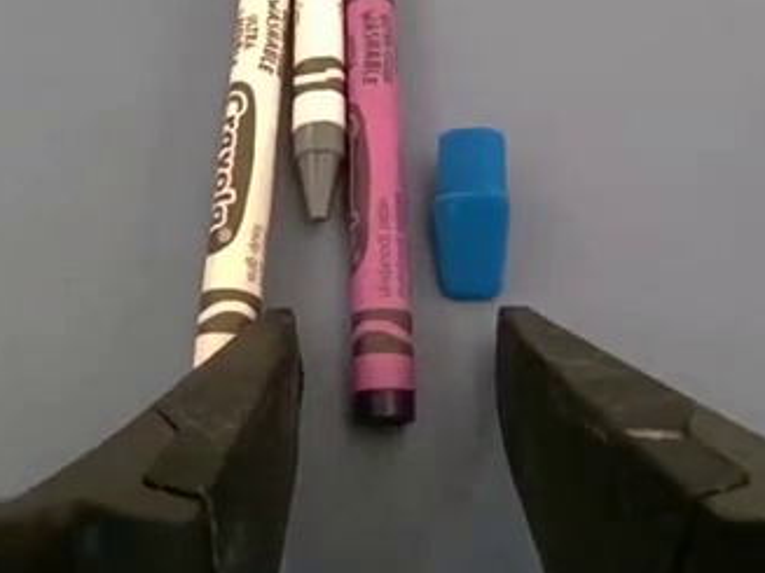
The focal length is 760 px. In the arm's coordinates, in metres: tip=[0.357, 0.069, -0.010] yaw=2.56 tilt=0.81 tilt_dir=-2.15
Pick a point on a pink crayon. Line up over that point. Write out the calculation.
Pink crayon: pixel (377, 164)
Going straight down, the gripper lands at: (392, 357)
Offset right in the picture ≈ -0.002 m
Offset up in the picture ≈ 0.026 m
Picture right, in the arm's axes = (cos(yaw), sin(yaw)) = (cos(2.56), sin(2.56)) = (-0.836, 0.549)
Picture up, in the arm's axes = (-sin(yaw), cos(yaw)) = (-0.549, -0.836)
Move = offset right × picture right + offset up × picture up = -0.002 × (-0.836, 0.549) + 0.026 × (-0.549, -0.836) = (-0.013, -0.023) m
Goal = tip + move = (0.357, 0.069) + (-0.013, -0.023) = (0.344, 0.046) m
Distance to move = √((-0.013)² + (-0.023)²) = 0.026 m
Lined up before moving (within 0.02 m)? 0.026 ≥ 0.02, so no
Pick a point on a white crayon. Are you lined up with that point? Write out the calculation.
White crayon: pixel (253, 101)
Going straight down, the gripper lands at: (392, 357)
Offset right in the picture ≈ -0.020 m
Offset up in the picture ≈ 0.036 m
Picture right, in the arm's axes = (cos(yaw), sin(yaw)) = (cos(2.56), sin(2.56)) = (-0.836, 0.549)
Picture up, in the arm's axes = (-sin(yaw), cos(yaw)) = (-0.549, -0.836)
Move = offset right × picture right + offset up × picture up = -0.020 × (-0.836, 0.549) + 0.036 × (-0.549, -0.836) = (-0.003, -0.041) m
Goal = tip + move = (0.357, 0.069) + (-0.003, -0.041) = (0.354, 0.028) m
Distance to move = √((-0.003)² + (-0.041)²) = 0.041 m
Lined up (within 0.02 m)? 0.041 ≥ 0.02, so no
